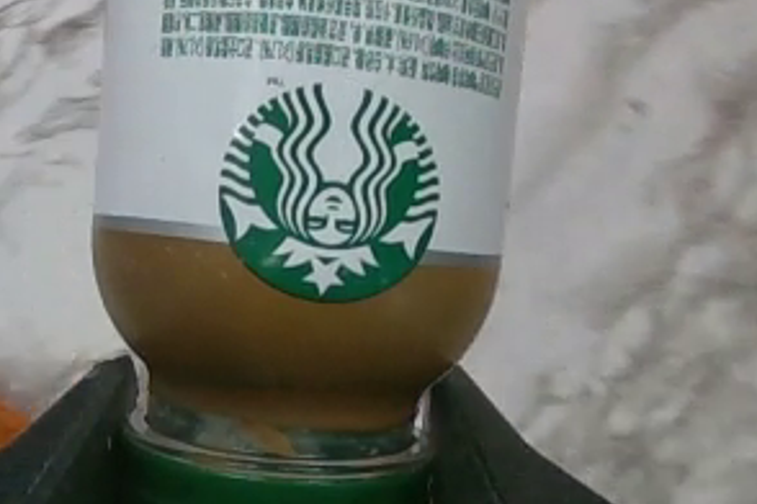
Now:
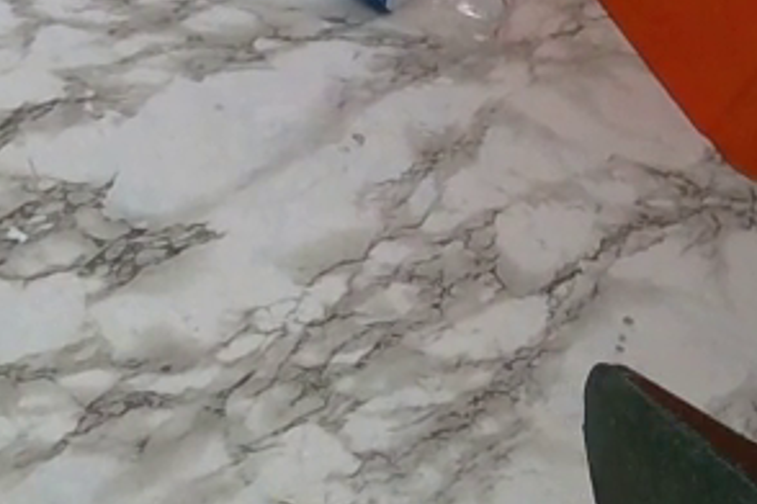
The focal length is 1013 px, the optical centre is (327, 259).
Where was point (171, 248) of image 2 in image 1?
hidden
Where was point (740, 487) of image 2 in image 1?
on the gripper
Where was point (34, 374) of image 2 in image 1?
hidden
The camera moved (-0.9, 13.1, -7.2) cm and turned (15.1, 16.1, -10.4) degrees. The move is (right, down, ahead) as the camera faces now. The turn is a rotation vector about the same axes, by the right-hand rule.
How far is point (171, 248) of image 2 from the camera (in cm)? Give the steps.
In image 1: hidden, so can't triangulate
Depth ≈ 45.8 cm
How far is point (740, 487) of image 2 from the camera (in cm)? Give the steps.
In image 1: it moves with the camera, so can't triangulate
Depth ≈ 9.6 cm
